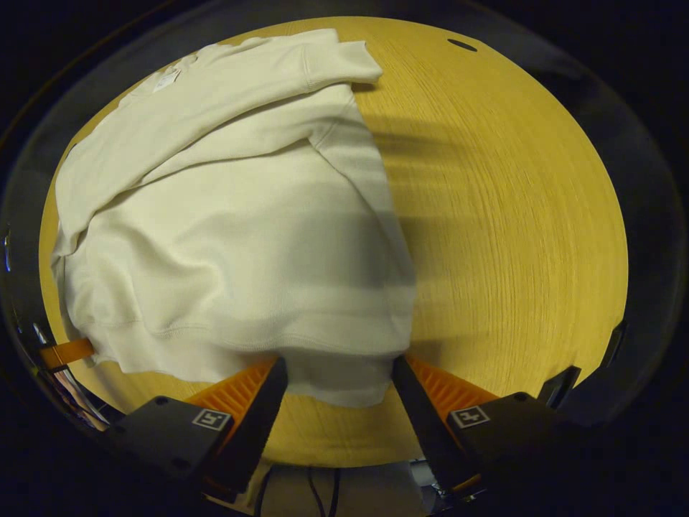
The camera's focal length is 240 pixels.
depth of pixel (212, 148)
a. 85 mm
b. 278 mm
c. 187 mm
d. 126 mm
d
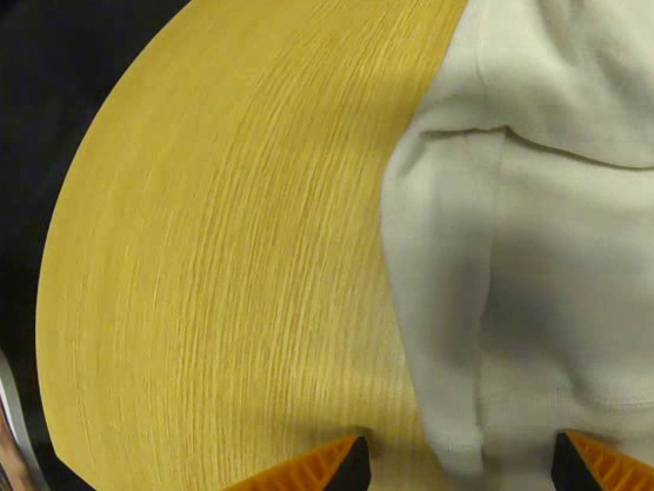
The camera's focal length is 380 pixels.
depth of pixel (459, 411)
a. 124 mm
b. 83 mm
a
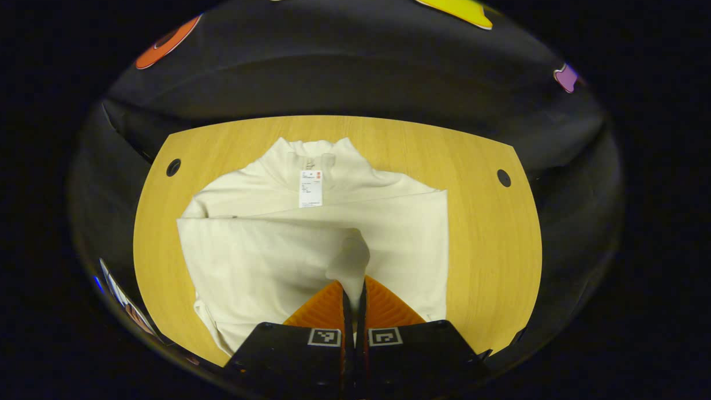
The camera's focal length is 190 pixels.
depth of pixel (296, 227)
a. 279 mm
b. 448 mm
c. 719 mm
a
